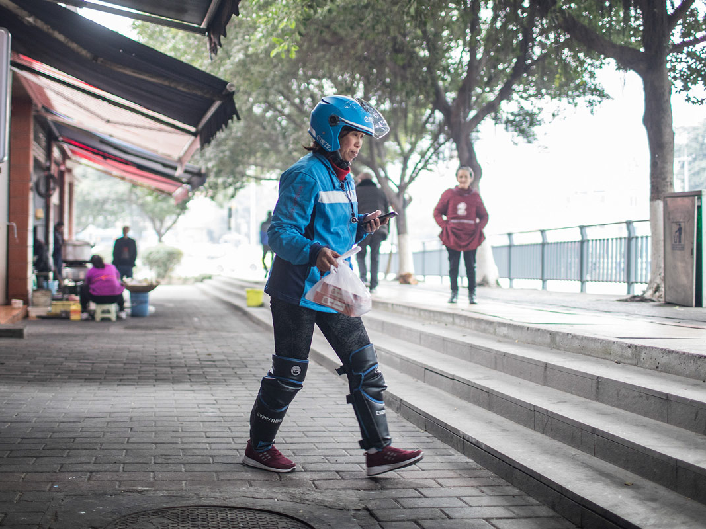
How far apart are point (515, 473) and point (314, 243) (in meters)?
1.64

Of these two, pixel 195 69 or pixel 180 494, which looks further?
pixel 195 69

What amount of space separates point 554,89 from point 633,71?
6.94m

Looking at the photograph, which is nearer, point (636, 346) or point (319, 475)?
point (319, 475)

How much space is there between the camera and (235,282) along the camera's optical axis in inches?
1001

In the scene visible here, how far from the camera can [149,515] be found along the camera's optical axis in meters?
3.39

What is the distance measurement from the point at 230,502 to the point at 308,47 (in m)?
15.9

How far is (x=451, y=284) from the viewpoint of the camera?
10740mm

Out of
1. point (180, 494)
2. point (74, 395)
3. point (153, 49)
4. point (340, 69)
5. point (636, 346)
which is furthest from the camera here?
point (340, 69)

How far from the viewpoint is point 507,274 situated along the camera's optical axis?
64.2 ft

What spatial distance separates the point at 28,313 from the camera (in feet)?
46.8

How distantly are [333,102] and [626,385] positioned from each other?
234 cm

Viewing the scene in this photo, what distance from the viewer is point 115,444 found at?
15.5ft

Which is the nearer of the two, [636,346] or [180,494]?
[180,494]

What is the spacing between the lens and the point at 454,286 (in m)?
10.7

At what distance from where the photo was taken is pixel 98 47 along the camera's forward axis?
7.93 metres

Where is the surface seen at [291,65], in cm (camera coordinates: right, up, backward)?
(-166, 537, -2005)

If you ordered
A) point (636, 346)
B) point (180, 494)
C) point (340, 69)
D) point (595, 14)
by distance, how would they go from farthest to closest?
1. point (340, 69)
2. point (595, 14)
3. point (636, 346)
4. point (180, 494)

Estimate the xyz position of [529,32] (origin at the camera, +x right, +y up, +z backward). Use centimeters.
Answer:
(306, 403, -1293)

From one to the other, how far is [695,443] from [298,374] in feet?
6.65

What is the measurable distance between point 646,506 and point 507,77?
1740 cm

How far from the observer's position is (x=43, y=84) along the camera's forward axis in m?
11.8

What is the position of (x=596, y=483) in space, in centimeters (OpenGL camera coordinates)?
(117, -105, -356)
